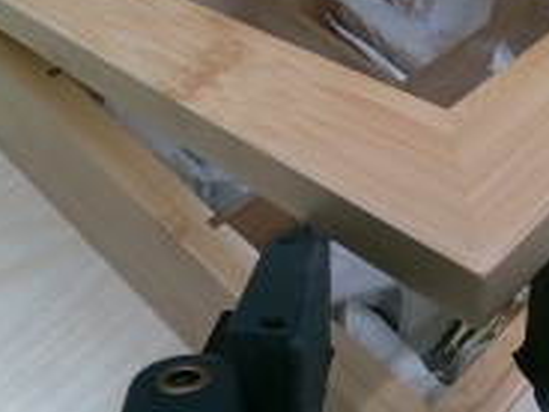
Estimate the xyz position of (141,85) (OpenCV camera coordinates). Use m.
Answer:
(-0.025, -0.023, 0.131)

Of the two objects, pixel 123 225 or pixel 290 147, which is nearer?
pixel 290 147

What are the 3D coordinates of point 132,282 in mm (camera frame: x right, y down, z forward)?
(-47, 26, 229)

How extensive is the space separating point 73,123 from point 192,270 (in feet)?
0.171

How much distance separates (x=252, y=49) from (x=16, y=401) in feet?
0.471

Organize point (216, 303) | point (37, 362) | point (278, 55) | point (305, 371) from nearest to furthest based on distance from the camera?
point (305, 371)
point (278, 55)
point (216, 303)
point (37, 362)

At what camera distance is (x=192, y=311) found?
0.622ft

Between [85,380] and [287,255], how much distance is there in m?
0.146

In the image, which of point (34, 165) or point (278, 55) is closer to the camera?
point (278, 55)

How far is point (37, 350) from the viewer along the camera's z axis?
0.736 feet

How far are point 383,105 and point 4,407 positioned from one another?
0.546 feet

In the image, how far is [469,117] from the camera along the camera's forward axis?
10.1 cm

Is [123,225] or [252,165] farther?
[123,225]

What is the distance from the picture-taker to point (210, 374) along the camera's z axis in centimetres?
7.2

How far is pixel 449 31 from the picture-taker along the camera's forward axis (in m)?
0.235

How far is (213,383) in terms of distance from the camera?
7.1 cm

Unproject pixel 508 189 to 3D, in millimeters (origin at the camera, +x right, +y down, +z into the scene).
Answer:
(33, -2, 87)

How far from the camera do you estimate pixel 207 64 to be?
132 millimetres

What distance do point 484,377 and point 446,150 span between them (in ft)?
0.213

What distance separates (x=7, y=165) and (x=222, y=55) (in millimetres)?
167

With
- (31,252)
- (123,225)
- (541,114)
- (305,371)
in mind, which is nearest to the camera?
(305,371)

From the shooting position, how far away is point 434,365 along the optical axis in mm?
160

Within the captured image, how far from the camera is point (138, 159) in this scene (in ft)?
0.570
